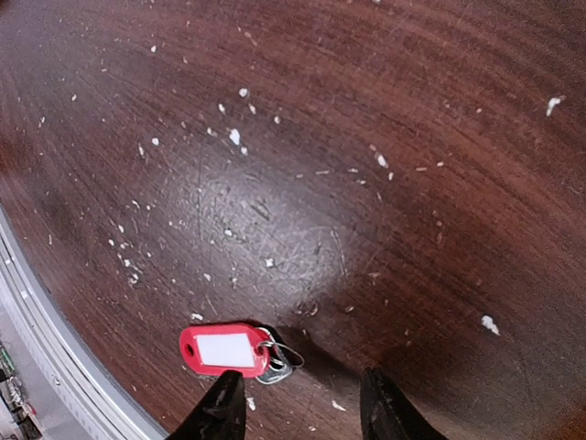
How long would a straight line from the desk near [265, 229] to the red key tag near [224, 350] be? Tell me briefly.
That's roughly 54mm.
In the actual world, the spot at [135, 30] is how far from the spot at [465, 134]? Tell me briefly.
They're about 145mm apart.
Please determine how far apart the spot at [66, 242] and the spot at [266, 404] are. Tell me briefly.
~156mm
